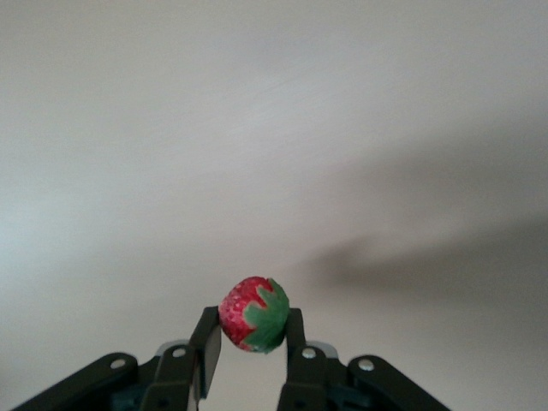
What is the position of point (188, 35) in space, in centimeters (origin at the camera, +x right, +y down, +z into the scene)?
(-5.8, -11.4, 21.8)

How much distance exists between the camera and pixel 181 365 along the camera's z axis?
0.109m

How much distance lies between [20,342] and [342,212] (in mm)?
365

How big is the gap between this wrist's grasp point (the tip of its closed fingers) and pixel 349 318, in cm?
9.0

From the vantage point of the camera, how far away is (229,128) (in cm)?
22.4

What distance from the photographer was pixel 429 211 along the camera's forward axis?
19.8cm

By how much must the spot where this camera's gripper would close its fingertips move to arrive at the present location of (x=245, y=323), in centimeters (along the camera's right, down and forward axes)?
(-0.2, -1.1, -2.4)

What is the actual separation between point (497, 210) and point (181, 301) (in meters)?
0.233

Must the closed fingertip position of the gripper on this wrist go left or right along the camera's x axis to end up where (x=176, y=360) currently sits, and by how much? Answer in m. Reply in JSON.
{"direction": "left", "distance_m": 0.023}

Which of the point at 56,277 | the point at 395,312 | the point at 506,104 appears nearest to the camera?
the point at 506,104

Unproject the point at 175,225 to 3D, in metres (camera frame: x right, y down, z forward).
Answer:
(-0.077, 0.014, 0.255)

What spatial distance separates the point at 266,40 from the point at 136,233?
17.7 cm

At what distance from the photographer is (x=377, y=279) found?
217 millimetres

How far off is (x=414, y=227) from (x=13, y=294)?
38.0 centimetres

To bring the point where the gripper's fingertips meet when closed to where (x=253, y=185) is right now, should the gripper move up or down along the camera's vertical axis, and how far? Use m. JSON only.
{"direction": "up", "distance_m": 0.074}

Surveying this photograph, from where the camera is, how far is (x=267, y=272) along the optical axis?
24.0 centimetres

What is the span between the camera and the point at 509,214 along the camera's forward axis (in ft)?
0.611

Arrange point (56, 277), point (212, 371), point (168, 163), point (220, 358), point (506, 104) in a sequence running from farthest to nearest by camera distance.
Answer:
point (56, 277), point (220, 358), point (168, 163), point (506, 104), point (212, 371)

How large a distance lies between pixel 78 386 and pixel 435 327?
0.199 metres

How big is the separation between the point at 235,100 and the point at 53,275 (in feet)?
0.801

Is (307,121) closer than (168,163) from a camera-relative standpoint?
Yes

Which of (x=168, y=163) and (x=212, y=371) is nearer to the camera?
(x=212, y=371)

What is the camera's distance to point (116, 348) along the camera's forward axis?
0.306m

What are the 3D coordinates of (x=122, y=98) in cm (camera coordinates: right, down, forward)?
(-11.4, -8.1, 24.4)

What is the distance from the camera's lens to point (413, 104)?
0.617 ft

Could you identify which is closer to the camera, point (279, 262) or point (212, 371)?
point (212, 371)

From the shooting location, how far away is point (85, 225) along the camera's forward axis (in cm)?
28.4
